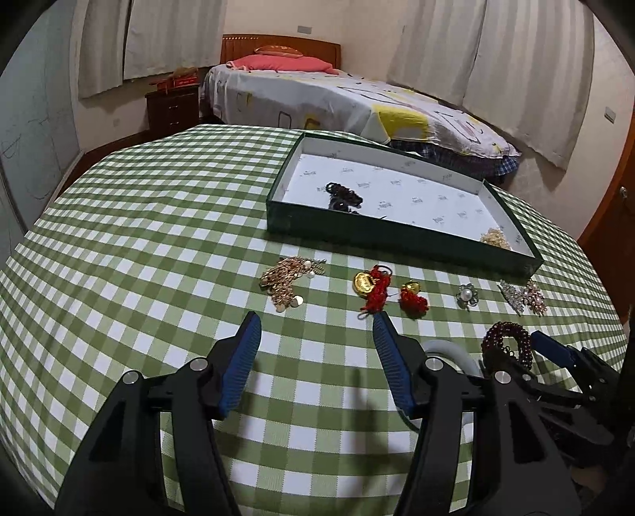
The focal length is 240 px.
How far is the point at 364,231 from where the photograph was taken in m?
0.208

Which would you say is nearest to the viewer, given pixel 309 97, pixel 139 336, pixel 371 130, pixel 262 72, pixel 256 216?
pixel 139 336

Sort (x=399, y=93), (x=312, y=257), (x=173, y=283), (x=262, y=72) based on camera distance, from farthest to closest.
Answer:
(x=262, y=72) → (x=399, y=93) → (x=312, y=257) → (x=173, y=283)

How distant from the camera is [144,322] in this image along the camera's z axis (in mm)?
139

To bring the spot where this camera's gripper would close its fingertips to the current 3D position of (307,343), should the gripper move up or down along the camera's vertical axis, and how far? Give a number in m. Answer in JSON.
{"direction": "down", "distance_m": 0.022}

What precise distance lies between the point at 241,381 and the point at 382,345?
62 millimetres

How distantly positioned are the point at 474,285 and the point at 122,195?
43.4cm

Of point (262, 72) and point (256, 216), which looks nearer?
point (256, 216)

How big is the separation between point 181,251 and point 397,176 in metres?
0.315

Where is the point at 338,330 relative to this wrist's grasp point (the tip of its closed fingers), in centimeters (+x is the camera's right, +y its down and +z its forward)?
(1.5, 1.6, 3.1)

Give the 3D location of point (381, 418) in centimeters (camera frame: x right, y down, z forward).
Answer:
(3.8, 9.8, 12.0)

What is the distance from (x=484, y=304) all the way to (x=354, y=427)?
0.169 meters

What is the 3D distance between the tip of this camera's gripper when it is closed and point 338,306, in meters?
0.048

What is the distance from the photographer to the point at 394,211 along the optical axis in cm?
27.7

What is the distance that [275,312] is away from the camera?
6.50 inches

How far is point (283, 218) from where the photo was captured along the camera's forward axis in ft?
0.681

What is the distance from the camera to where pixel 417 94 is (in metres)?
1.474

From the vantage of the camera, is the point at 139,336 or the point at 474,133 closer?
the point at 139,336

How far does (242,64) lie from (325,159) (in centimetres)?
190.7

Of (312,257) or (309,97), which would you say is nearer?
(312,257)

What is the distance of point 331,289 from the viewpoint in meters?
0.187

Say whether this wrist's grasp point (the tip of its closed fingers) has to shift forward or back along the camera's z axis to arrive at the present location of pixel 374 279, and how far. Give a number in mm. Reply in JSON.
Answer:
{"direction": "forward", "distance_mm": 60}

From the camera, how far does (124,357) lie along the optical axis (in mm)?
116

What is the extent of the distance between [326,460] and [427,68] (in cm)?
223.4

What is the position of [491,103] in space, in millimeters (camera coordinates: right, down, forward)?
(1200, -1056, 1115)

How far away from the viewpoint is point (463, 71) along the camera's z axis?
1157mm

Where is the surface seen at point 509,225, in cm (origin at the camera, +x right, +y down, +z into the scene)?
(28.6, -4.6, 28.1)
